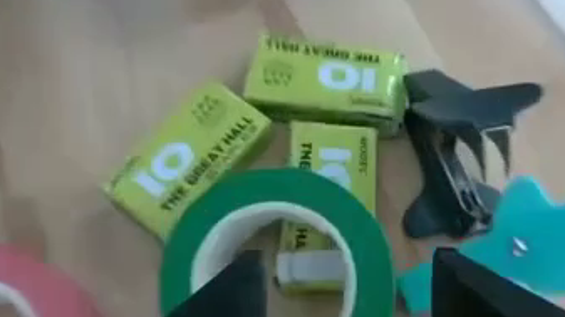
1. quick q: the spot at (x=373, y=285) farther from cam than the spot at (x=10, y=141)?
Nope.
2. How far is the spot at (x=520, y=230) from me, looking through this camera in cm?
13.9
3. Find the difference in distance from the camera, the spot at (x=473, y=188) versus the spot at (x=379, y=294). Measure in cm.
3.5
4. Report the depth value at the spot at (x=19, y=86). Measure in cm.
20.4
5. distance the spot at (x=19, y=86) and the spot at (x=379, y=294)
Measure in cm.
15.0
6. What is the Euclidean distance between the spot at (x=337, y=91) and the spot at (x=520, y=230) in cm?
7.6
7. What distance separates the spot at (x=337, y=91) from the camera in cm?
18.5
